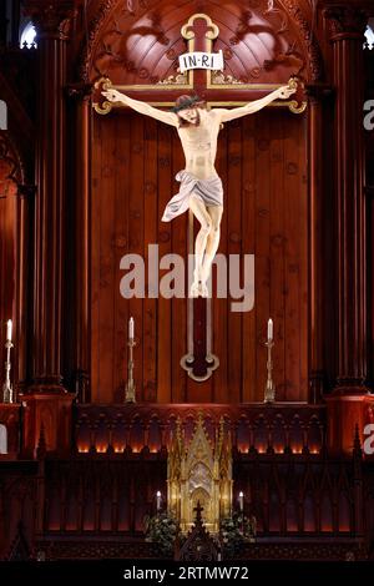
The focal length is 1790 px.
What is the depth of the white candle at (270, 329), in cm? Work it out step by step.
Opposite edges: (270, 318), (270, 341)
Real size ≈ 26.6 cm
Size in pixels = 341 − 318 = 23 px
Distance from the camera = focal length × real size / size in pixels = 1790 × 26.6 / 23 = 2070.2 cm
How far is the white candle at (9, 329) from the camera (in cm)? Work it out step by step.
Opposite edges: (9, 319), (9, 342)
Real size ≈ 27.3 cm
Size in pixels = 342 − 319 = 23 px
Distance from the camera = focal length × real size / size in pixels = 1790 × 27.3 / 23 = 2124.7 cm
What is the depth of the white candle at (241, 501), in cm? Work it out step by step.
Opposite edges: (241, 490), (241, 512)
Real size ≈ 22.2 cm
Size in pixels = 512 − 490 = 22 px
Distance from the camera = focal length × real size / size in pixels = 1790 × 22.2 / 22 = 1806.3 cm
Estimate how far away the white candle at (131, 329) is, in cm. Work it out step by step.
Opposite edges: (131, 316), (131, 340)
Real size ≈ 26.6 cm
Size in pixels = 340 − 316 = 24 px
Distance from the camera = focal length × real size / size in pixels = 1790 × 26.6 / 24 = 1983.9 cm
